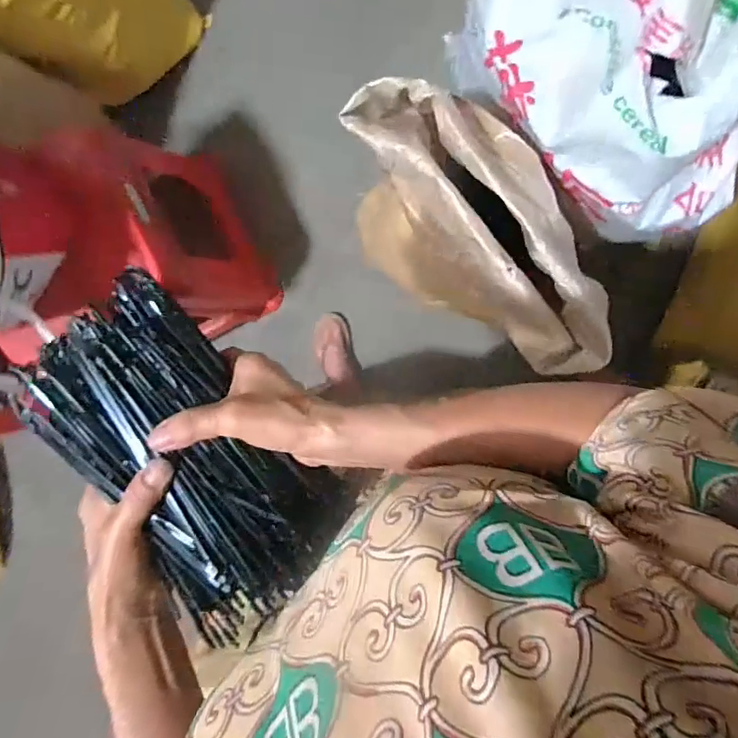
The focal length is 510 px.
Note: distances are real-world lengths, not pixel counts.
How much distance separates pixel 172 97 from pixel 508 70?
2.788 ft

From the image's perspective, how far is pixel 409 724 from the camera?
0.184 m

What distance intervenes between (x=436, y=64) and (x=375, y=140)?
0.610 metres

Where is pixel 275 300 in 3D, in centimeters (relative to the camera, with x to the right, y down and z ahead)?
(-23.7, -17.6, 124.2)

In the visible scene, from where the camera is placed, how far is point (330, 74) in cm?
114.9

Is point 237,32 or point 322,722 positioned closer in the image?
point 322,722

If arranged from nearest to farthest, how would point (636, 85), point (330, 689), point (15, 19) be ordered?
point (330, 689) < point (636, 85) < point (15, 19)

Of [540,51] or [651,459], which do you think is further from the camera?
[540,51]

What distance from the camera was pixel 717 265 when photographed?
3.482 feet

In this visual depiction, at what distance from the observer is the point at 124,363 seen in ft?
1.039

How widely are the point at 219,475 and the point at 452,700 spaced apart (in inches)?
7.81

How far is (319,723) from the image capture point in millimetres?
210

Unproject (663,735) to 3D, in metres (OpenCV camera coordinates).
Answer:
(0.078, 0.097, 0.144)

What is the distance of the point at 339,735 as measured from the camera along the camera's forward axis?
19.9 centimetres

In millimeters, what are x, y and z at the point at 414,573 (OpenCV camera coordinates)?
(18, 84, 217)

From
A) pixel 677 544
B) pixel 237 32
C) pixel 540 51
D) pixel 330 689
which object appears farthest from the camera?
pixel 237 32

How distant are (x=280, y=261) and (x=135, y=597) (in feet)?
3.253

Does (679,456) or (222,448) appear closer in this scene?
(679,456)

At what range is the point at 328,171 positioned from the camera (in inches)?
47.13

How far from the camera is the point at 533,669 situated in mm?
173

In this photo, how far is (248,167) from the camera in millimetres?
1122

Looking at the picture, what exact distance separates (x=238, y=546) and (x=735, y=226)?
112.4cm

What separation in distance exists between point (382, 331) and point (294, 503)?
3.393 feet
